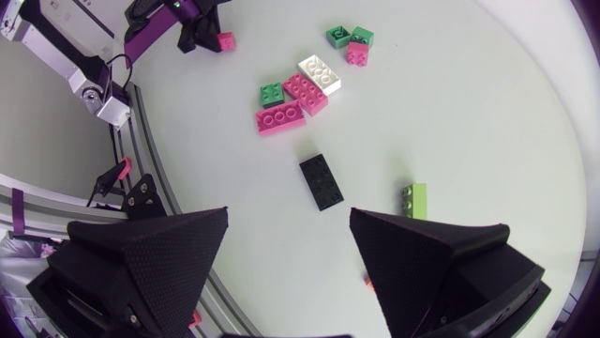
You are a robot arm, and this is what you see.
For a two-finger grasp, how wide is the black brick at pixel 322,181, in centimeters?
about 3.2 cm
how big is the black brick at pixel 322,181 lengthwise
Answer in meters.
about 0.063 m
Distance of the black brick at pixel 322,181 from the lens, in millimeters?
about 250 mm
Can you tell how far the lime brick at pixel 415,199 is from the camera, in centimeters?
about 21.0 cm
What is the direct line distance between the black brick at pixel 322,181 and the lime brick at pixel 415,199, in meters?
about 0.114 m
